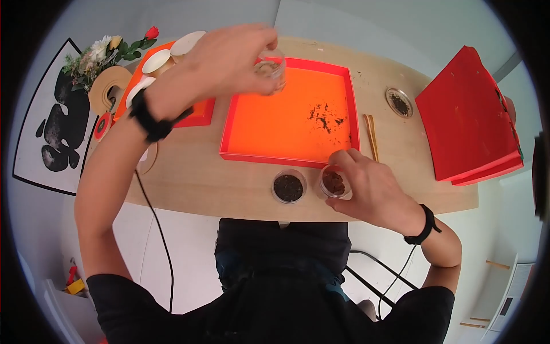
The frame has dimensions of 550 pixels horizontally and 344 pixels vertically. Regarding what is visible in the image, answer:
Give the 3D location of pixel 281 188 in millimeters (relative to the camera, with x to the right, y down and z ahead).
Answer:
(6, 22, 356)

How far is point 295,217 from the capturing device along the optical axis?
36.1 cm

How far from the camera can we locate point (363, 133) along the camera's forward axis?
0.409 meters

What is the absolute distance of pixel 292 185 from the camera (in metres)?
0.354

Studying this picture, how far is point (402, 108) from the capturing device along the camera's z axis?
1.408ft

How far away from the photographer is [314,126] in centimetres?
39.3

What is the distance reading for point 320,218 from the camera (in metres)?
0.363

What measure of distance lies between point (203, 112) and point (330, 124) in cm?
29.6

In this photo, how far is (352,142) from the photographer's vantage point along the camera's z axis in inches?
15.20

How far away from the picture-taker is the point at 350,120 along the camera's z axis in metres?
0.395

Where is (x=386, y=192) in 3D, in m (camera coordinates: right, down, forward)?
(0.150, 0.020, 0.211)

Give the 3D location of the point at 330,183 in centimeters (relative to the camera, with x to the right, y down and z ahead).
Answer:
(10.3, 1.2, 33.8)

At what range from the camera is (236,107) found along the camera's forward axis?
391mm

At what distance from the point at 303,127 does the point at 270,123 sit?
0.246 feet
